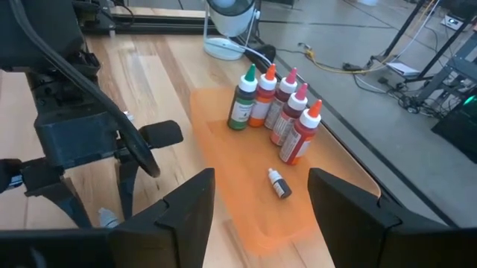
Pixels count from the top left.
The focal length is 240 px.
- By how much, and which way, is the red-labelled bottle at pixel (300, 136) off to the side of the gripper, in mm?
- It comes to 79mm to the right.
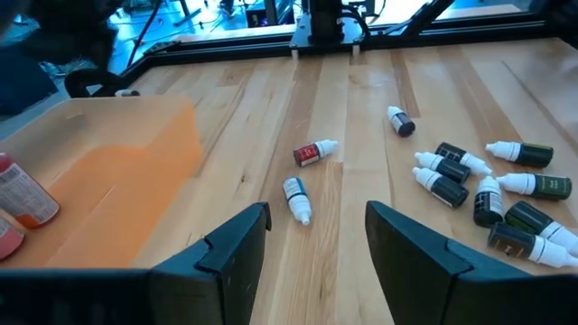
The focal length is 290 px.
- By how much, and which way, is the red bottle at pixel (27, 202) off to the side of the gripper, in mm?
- It comes to 261mm to the left.
